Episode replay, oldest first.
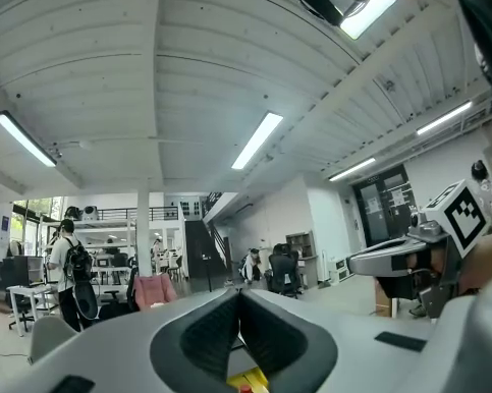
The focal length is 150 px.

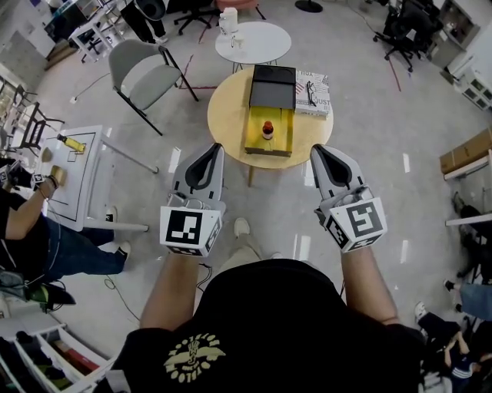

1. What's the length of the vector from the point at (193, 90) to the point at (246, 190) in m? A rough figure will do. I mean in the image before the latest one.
2.8
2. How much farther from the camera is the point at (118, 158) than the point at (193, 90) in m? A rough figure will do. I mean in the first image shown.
0.7
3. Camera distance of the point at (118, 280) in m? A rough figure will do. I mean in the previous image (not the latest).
3.2
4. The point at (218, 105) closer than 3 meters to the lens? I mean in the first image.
yes
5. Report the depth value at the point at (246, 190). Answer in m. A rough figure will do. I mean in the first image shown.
4.1
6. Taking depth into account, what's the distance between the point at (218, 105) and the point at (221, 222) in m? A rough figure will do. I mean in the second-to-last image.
5.3
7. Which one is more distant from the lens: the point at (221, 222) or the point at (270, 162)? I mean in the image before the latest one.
point at (221, 222)
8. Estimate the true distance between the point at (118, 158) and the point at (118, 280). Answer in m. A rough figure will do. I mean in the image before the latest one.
3.5
